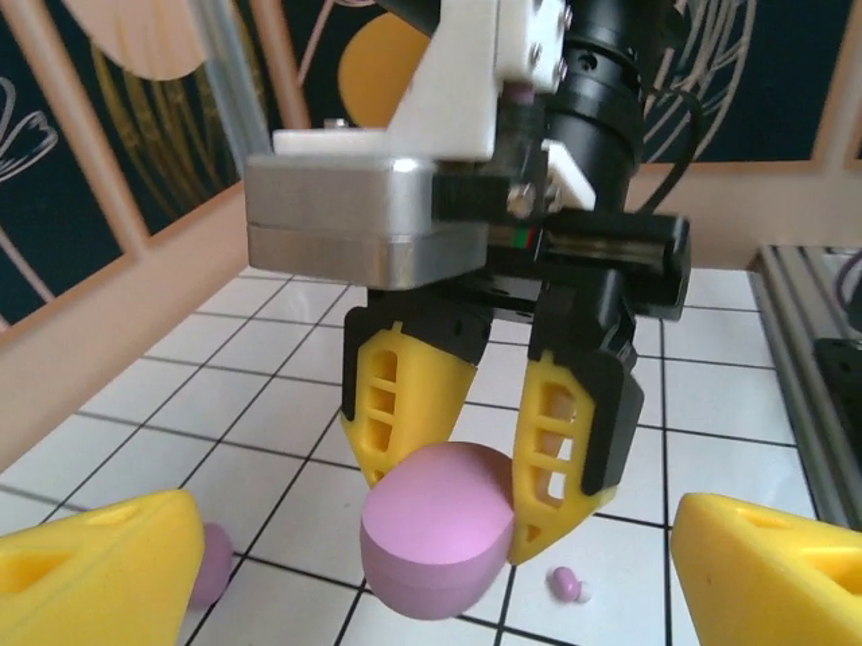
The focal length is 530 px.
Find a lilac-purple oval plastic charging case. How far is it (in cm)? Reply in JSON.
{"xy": [438, 518], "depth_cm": 14.4}
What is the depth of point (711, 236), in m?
0.707
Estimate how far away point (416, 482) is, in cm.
15.6
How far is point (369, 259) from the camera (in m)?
0.096
